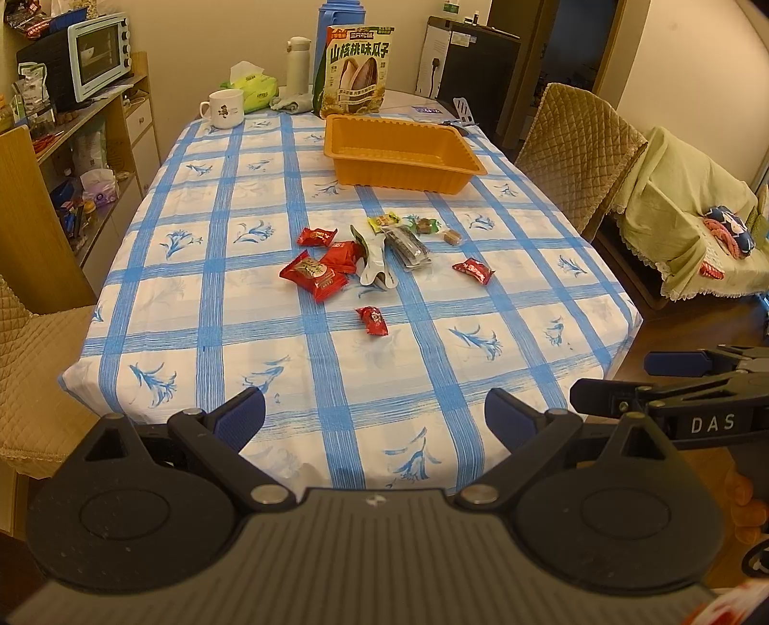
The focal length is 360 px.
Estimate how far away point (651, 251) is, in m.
1.624
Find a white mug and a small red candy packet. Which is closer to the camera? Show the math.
White mug: at (225, 105), depth ≈ 67.7 cm
Small red candy packet: at (311, 274), depth ≈ 39.4 cm
Comparison: 39.4 < 67.7
Closer to the camera: small red candy packet
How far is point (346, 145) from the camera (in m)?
0.690
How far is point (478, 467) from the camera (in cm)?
31.1
